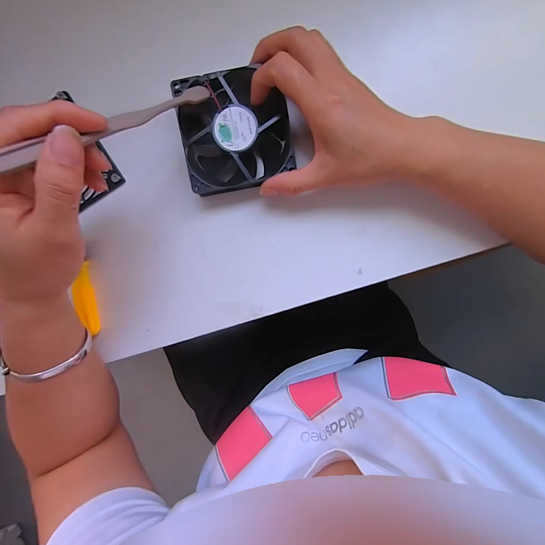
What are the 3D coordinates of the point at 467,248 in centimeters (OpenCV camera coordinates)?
(18.5, -2.2, 27.3)

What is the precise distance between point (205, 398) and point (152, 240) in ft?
1.120

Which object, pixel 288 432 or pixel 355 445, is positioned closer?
pixel 355 445

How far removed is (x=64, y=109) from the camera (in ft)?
0.517

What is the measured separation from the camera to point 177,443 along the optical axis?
0.926 m

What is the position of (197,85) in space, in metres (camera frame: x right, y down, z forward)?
(-0.062, -0.153, 0.237)

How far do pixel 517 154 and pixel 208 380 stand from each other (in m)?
0.500

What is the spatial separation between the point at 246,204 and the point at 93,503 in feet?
0.962

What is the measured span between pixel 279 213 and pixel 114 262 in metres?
0.171

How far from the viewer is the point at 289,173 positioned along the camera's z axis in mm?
239

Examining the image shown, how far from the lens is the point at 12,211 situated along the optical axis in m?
0.157

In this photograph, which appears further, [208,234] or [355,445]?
[208,234]

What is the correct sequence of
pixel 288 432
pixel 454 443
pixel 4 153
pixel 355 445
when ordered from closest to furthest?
1. pixel 4 153
2. pixel 454 443
3. pixel 355 445
4. pixel 288 432

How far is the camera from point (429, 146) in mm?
214

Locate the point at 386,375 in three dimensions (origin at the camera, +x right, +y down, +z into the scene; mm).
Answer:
(109, 99, 274)

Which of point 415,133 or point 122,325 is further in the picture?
point 122,325

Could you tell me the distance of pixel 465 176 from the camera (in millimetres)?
217

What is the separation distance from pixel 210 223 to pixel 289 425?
209 millimetres

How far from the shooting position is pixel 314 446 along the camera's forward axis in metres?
0.259

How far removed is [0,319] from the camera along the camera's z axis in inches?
7.91

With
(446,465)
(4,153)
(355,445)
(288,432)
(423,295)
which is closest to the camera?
(4,153)

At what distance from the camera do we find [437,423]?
214 mm

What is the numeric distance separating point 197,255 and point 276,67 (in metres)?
0.170
